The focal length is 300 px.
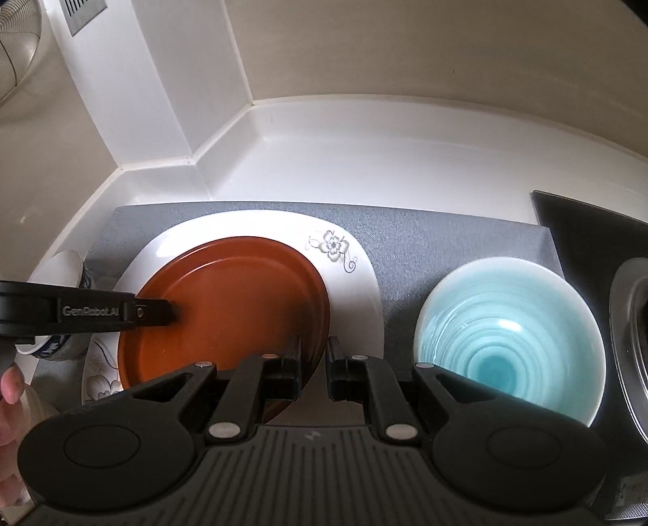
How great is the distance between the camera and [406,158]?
31.7cm

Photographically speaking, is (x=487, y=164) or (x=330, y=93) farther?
(x=330, y=93)

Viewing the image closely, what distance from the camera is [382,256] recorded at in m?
0.227

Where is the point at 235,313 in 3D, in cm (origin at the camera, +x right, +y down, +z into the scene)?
(-5.0, 2.6, 18.2)

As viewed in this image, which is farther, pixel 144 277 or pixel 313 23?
pixel 313 23

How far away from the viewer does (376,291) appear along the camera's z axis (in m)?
0.173

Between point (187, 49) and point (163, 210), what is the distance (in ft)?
0.617

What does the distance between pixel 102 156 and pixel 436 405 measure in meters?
0.438

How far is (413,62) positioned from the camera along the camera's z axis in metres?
0.271

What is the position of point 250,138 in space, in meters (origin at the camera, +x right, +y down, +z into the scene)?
(-0.089, -0.183, 0.379)

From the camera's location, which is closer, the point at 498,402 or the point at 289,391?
the point at 498,402

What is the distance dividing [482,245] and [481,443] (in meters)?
0.206

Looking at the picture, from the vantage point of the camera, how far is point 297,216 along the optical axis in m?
0.218

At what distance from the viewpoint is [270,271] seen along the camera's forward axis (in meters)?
0.190

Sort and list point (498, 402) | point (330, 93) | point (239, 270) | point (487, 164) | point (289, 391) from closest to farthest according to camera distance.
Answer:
1. point (498, 402)
2. point (289, 391)
3. point (239, 270)
4. point (487, 164)
5. point (330, 93)

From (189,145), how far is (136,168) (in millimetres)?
103

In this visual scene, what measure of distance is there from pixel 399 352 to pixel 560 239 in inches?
7.73

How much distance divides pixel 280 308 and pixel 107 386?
14.5 cm

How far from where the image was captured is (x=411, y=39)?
0.248m

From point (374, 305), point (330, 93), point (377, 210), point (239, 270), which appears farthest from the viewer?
point (330, 93)

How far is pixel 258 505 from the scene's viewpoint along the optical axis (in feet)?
0.120

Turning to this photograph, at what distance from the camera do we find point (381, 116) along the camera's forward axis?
330 millimetres

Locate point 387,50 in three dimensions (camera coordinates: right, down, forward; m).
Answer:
(0.081, -0.251, 0.269)
